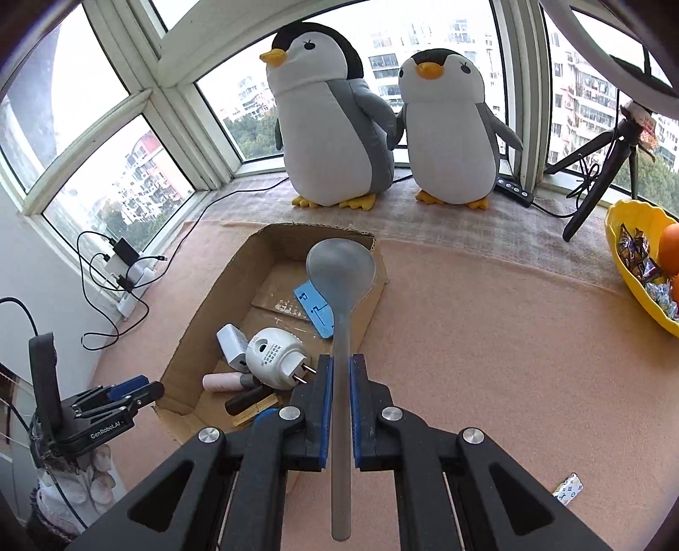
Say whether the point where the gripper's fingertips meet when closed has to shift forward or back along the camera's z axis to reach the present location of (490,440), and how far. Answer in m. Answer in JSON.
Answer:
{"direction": "back", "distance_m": 0.071}

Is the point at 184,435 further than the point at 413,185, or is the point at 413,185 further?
the point at 413,185

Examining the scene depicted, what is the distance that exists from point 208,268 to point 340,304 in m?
0.367

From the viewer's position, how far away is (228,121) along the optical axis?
505 millimetres

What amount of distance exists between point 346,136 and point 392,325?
24.7cm

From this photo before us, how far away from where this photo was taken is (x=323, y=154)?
0.326 m

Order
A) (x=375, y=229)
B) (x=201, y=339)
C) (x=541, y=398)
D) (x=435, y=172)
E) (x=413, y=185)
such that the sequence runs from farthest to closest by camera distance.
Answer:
(x=413, y=185), (x=375, y=229), (x=435, y=172), (x=201, y=339), (x=541, y=398)

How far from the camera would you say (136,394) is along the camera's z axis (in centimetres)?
18.6

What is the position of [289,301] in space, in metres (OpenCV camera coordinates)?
(-0.061, 0.008, 0.304)

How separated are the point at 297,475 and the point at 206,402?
141mm

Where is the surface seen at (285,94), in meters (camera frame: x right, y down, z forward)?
(-0.074, -0.271, 0.271)

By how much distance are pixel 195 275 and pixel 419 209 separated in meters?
0.390

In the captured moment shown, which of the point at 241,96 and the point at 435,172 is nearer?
the point at 435,172

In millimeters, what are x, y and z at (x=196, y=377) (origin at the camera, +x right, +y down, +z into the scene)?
(-171, 98, 265)

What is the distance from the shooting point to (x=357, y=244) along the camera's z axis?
0.155m

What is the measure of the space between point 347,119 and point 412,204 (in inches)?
5.92

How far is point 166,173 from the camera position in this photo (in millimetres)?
530

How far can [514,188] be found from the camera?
11.52 inches

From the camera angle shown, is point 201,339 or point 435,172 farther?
point 435,172

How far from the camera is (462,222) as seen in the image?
302 millimetres

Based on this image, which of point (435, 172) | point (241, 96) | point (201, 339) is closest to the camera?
point (201, 339)

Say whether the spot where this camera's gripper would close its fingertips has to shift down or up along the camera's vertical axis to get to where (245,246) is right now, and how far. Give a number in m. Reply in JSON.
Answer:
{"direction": "up", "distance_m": 0.097}

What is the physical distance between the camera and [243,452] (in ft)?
0.203

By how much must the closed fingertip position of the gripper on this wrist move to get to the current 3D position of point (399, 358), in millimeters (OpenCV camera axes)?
(53, 22, 106)

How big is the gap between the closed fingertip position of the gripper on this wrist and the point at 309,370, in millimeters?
92

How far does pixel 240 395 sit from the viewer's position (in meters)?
0.237

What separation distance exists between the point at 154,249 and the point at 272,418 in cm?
65.8
